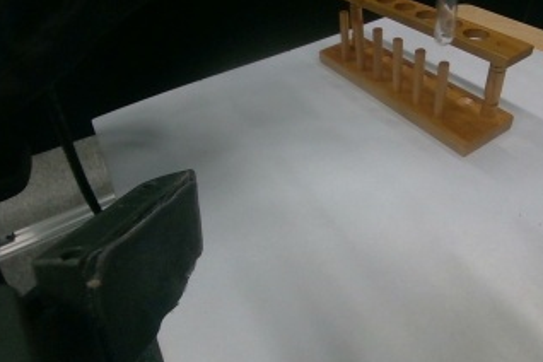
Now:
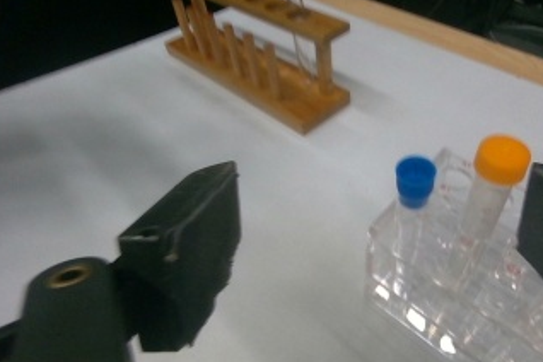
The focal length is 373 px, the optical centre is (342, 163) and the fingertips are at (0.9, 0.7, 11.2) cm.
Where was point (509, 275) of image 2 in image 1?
out of view
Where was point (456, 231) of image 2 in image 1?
out of view
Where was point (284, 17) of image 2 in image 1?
[460, 35]
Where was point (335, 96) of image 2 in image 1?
[497, 119]
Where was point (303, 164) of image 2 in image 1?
[465, 188]
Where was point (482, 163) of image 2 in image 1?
out of view
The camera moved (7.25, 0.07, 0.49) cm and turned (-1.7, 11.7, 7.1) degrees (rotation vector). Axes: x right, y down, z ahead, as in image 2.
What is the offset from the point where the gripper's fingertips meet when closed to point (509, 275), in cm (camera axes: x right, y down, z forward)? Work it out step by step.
Match in image 1: out of view, so can't triangulate
Estimated depth ~ 16.9 cm
Right of the camera = (x - centre x) * depth / focal length = (509 - 342) * 16.9 / 373 = 7.6 cm
Down from the camera = (y - centre y) * depth / focal length = (275 - 163) * 16.9 / 373 = 5.1 cm
From the fingertips = (right, down, depth) - fingertips = (7.6, 5.1, 16.9) - (0.9, 0.7, 11.2) = (6.7, 4.4, 5.7) cm
If I closed now, would that point be between the fingertips? no
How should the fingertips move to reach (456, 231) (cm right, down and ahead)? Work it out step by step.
Match in image 1: out of view, so can't triangulate
Estimated depth ~ 18.5 cm
Right of the camera = (x - centre x) * depth / focal length = (456 - 342) * 18.5 / 373 = 5.7 cm
Down from the camera = (y - centre y) * depth / focal length = (231 - 163) * 18.5 / 373 = 3.4 cm
From the fingertips = (right, down, depth) - fingertips = (5.7, 3.4, 18.5) - (0.9, 0.7, 11.2) = (4.8, 2.7, 7.3) cm
If I closed now, would that point be between the fingertips? no
